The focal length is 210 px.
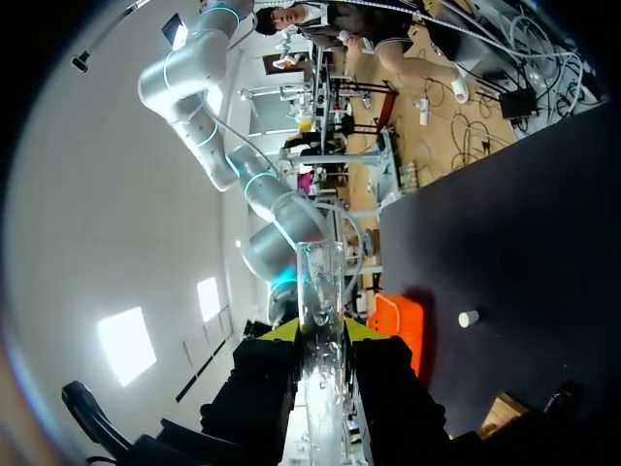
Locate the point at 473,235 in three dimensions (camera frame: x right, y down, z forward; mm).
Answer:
(218, -12, 238)

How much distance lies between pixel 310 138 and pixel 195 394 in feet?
15.33

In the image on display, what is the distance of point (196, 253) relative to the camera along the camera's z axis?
2675 mm

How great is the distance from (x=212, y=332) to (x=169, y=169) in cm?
250.8

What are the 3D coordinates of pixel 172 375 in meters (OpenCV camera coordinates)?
(-1.662, 1.472, 1.488)

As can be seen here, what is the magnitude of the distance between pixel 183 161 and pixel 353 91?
2.87 meters

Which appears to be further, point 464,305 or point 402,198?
point 402,198

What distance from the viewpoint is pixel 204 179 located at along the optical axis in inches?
117.11

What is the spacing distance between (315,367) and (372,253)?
235.5 centimetres

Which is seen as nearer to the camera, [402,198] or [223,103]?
[402,198]

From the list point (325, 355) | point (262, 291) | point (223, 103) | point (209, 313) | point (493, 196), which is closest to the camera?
point (325, 355)

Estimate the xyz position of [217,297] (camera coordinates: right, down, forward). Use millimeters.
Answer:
(-1765, 926, 3134)

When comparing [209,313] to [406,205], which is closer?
[406,205]

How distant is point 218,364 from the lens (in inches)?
104.28

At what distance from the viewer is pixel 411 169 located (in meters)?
1.64

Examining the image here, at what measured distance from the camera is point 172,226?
6.876 ft

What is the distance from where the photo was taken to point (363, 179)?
333.9cm

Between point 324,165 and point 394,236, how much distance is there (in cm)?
429.8

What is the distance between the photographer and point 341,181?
4.75 m

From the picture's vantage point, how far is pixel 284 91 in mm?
4007

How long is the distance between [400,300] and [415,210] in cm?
20.1

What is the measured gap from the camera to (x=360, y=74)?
2.46 meters

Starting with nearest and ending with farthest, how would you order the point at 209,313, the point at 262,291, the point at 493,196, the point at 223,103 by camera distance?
the point at 493,196 < the point at 209,313 < the point at 223,103 < the point at 262,291
